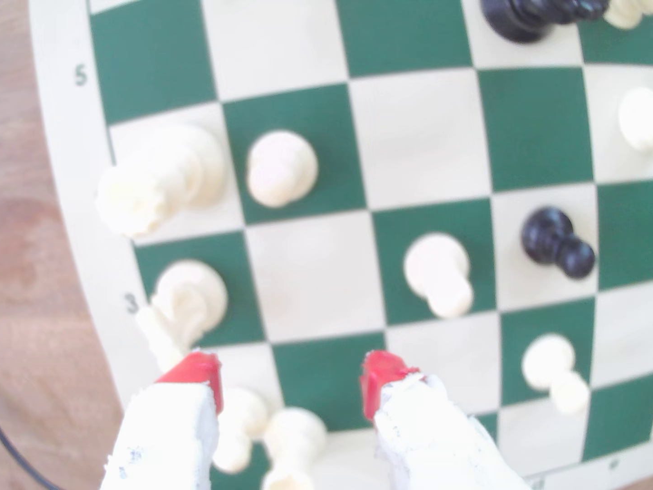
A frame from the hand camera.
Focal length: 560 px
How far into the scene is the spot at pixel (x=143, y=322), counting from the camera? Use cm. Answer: 13.6 cm
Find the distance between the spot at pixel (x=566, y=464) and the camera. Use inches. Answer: 7.4 in
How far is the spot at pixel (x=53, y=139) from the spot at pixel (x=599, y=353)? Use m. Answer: 0.200 m
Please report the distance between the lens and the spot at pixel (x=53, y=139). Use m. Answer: 0.157 m
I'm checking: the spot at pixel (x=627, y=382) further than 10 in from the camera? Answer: no
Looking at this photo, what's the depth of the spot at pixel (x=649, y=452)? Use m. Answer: 0.188 m
